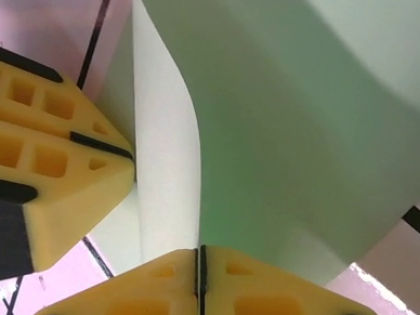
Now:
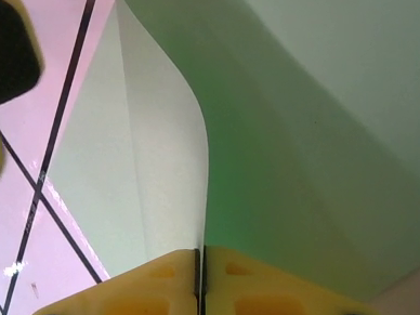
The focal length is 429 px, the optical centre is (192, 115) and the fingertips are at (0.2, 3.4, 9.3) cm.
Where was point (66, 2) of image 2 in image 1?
[75, 24]
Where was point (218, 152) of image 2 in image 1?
[211, 147]
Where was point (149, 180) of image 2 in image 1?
[152, 176]
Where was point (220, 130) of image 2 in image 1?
[214, 126]
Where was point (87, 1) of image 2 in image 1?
[97, 18]
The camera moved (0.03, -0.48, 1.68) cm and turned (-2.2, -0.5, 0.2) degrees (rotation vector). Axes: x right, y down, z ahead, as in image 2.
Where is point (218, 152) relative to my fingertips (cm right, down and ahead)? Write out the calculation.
In image 1: (211, 147)
Lens distortion: small
Without the rotation = (211, 147) rotated by (2.2, 0.5, -0.2) degrees = (215, 130)
Disparity in y = 130 − 152 = -22 px
Pixels from centre = 130 − 115 = 15 px
Depth = (focal length × move down − pixels from centre × move ahead) ÷ disparity = (429 × (-0.48) − 15 × 1.68) ÷ (-22) = (-205.92 − 25.2) ÷ (-22) = -231.12 ÷ (-22) = 10.5 cm
Right of the camera = (x − centre x) × depth ÷ focal length = (218 − 192) × 10.5 ÷ 429 = 0.6 cm
Down from the camera = (y − centre y) × depth ÷ focal length = (152 − 115) × 10.5 ÷ 429 = 0.9 cm
From the fingertips = (right, down, depth) − fingertips = (0.6, 0.9, 10.5) − (0.2, 3.4, 9.3) = (0.4, -2.5, 1.2) cm
Would the fingertips close on that exact spot? no
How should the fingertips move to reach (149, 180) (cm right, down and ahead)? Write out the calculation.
In image 1: (152, 176)
Lens distortion: small
Without the rotation = (152, 176) rotated by (2.2, 0.5, -0.2) degrees = (156, 159)
Disparity in y = 159 − 180 = -21 px
Pixels from centre = 159 − 115 = 44 px
Depth = (focal length × move down − pixels from centre × move ahead) ÷ disparity = (429 × (-0.48) − 44 × 1.68) ÷ (-21) = (-205.92 − 73.92) ÷ (-21) = -279.84 ÷ (-21) = 13.3 cm
Right of the camera = (x − centre x) × depth ÷ focal length = (149 − 192) × 13.3 ÷ 429 = -1.3 cm
Down from the camera = (y − centre y) × depth ÷ focal length = (180 − 115) × 13.3 ÷ 429 = 2.0 cm
From the fingertips = (right, down, depth) − fingertips = (-1.3, 2.0, 13.3) − (0.2, 3.4, 9.3) = (-1.5, -1.4, 4.0) cm
Would the fingertips close on that exact spot? no
